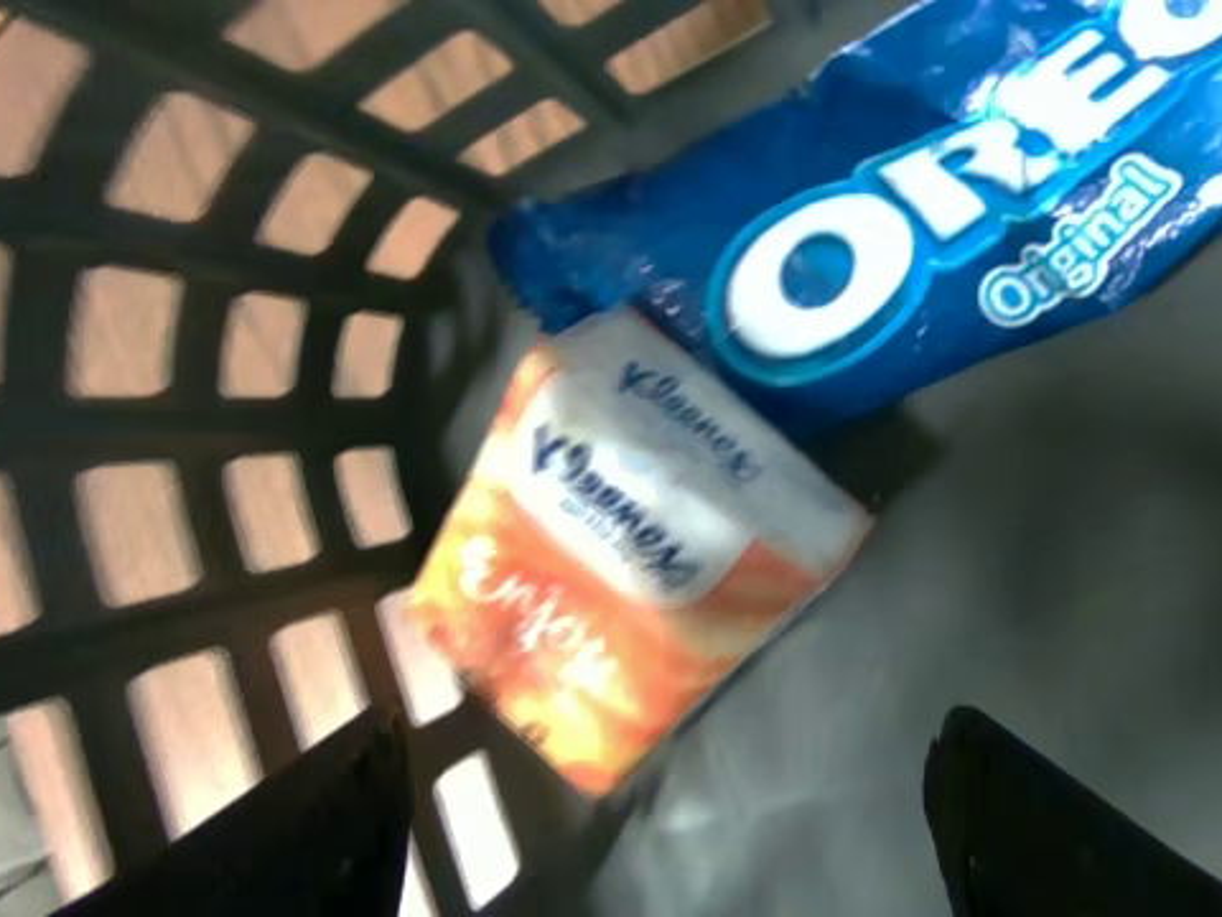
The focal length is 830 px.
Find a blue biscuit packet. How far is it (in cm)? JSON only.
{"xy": [1011, 154], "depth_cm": 12.4}
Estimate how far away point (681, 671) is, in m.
0.12
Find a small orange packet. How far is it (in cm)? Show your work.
Position in the image: (645, 533)
Edge pixels: (489, 434), (735, 663)
Size in pixels = √((735 − 489)² + (663 − 434)²) = 336 px
Real size ≈ 5.0 cm
Distance = focal length × real size / size in pixels = 830 × 5.0 / 336 = 12.4 cm
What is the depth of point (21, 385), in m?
0.11
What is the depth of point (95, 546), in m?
0.12
